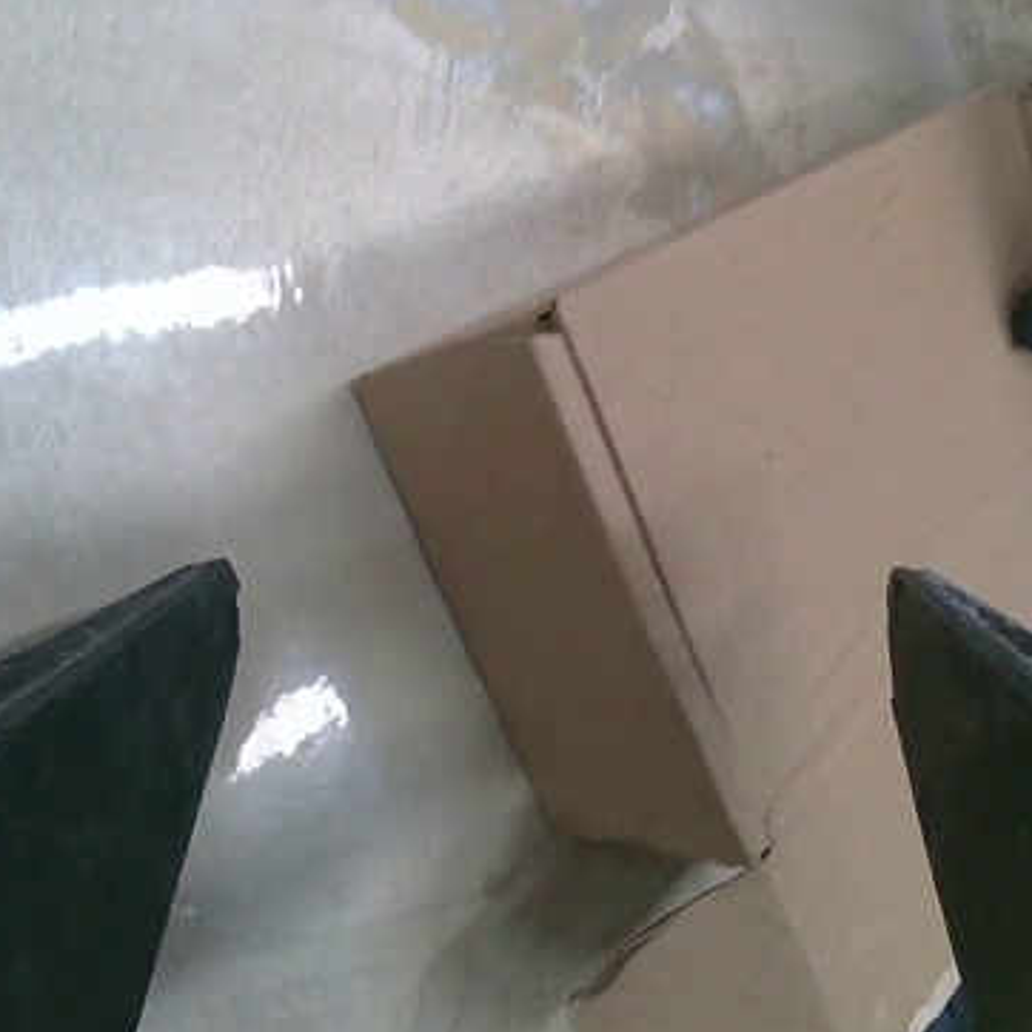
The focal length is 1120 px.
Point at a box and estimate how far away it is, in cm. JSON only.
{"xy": [668, 474], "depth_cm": 17.0}
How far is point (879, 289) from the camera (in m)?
0.219
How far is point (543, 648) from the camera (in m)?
0.184
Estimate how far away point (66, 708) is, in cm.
10.2
